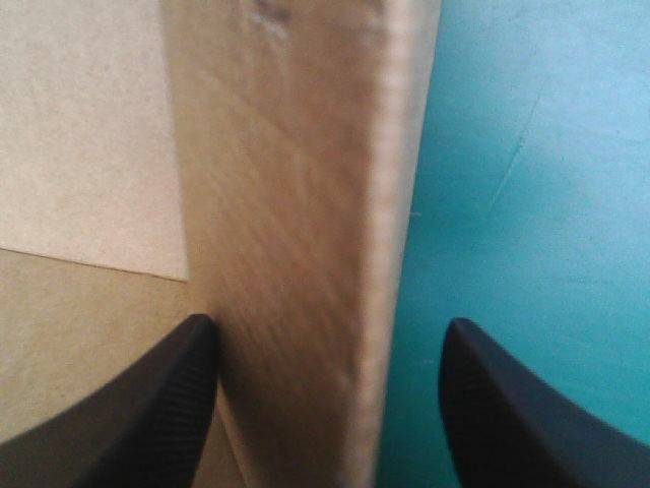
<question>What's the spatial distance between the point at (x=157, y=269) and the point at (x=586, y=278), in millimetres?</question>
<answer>146 mm</answer>
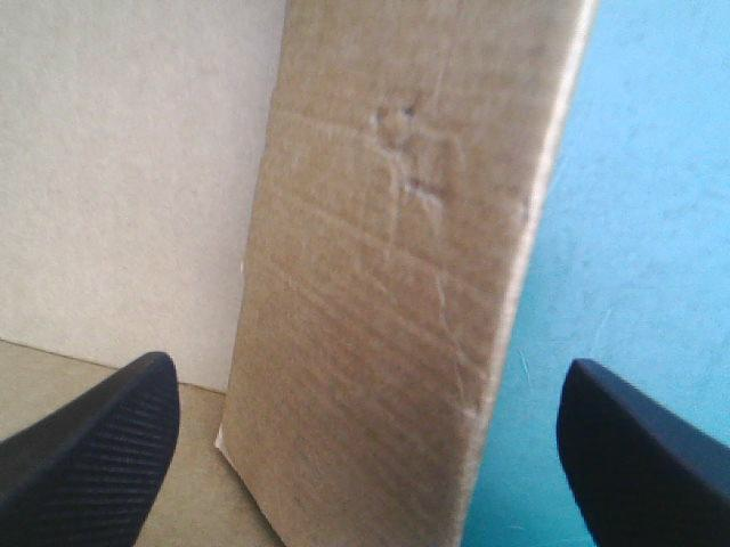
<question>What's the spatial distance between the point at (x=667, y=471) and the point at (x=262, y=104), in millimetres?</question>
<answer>175 mm</answer>
